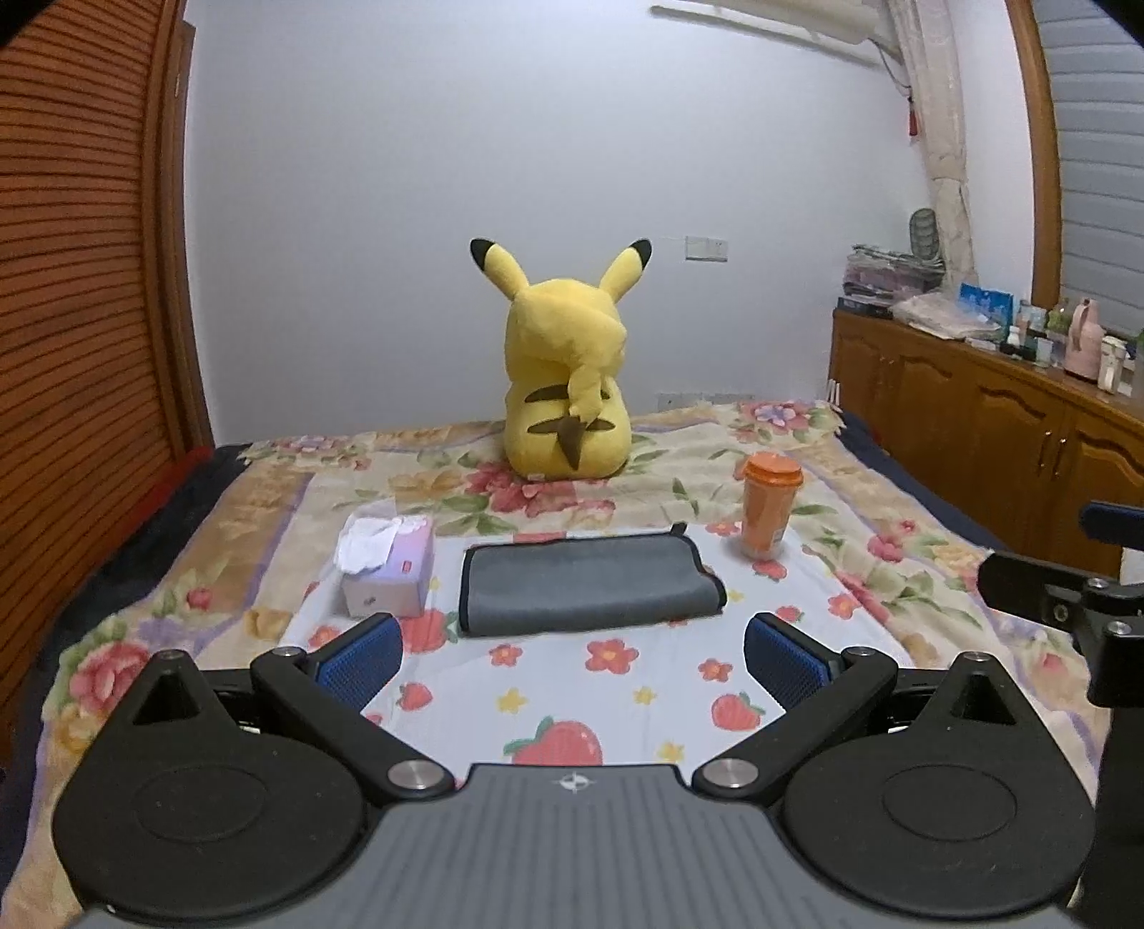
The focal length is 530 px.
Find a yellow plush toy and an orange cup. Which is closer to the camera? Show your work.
Yellow plush toy: pixel (565, 417), depth ~ 86.6 cm
Orange cup: pixel (772, 479), depth ~ 62.2 cm
Compare the depths: 62.2 < 86.6
Closer to the camera: orange cup
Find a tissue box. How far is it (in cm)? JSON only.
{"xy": [395, 588], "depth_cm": 54.2}
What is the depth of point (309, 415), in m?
1.77
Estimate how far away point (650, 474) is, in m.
0.96
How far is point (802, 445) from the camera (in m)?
1.10
